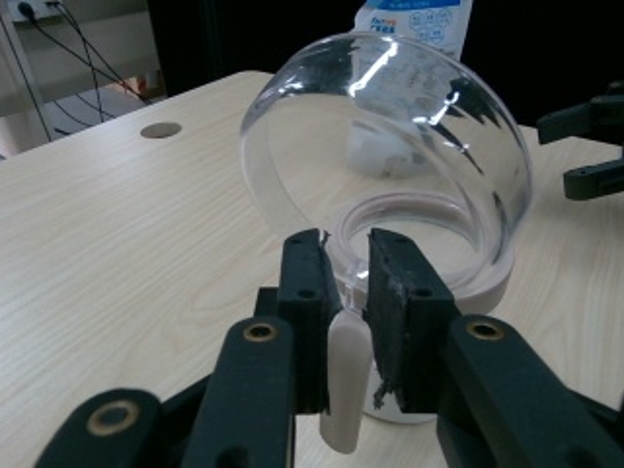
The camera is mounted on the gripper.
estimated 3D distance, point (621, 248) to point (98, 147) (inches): 21
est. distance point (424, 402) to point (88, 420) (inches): 2
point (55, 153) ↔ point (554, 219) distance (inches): 20
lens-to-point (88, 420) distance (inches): 2
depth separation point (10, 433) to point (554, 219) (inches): 6
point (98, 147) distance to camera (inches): 19
